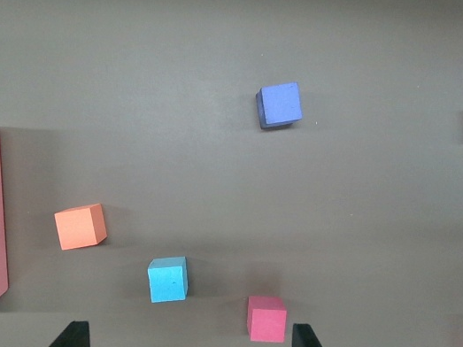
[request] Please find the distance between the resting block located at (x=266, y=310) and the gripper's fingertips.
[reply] 448 mm
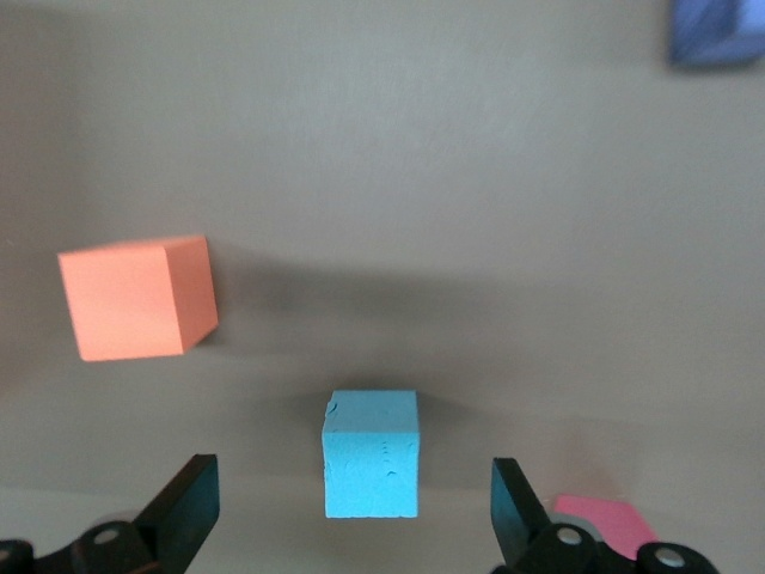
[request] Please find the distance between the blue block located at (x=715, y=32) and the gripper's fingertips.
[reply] 288 mm
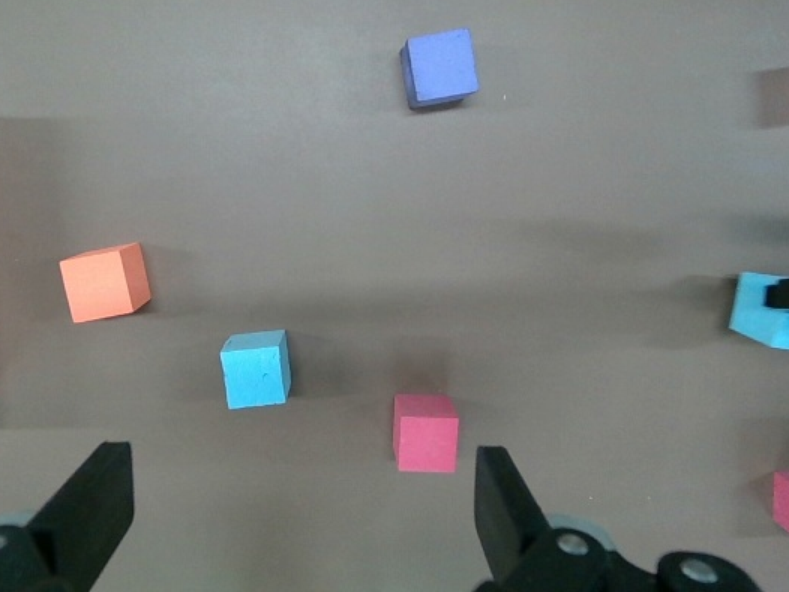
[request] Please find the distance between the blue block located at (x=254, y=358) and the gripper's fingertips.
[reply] 414 mm
